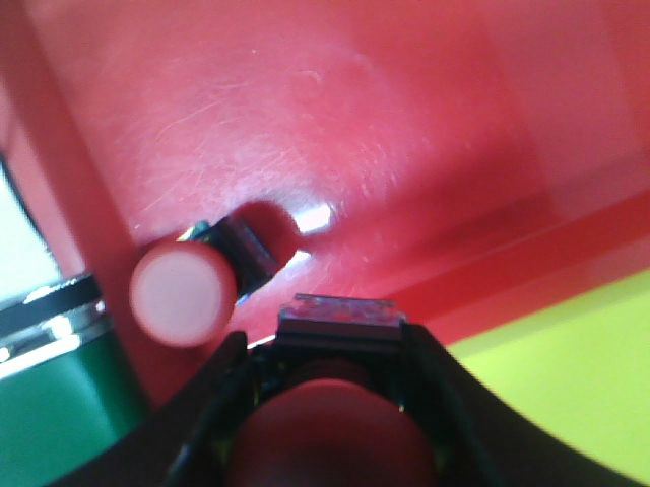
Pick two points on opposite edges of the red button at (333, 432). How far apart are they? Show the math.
True span ≈ 3.2 cm
Opposite edges: (238, 432), (421, 432)
Apparent span = 421 - 238 = 183 px
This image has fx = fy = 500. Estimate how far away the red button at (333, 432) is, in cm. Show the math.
Depth = focal length · true span / apparent span = 500 · 3.2 / 183 = 8.7 cm
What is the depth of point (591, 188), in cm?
23.4
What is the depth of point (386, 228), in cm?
24.7
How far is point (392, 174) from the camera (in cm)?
24.4
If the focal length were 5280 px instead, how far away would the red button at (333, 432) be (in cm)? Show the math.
Depth = focal length · true span / apparent span = 5280 · 3.2 / 183 = 92.3 cm
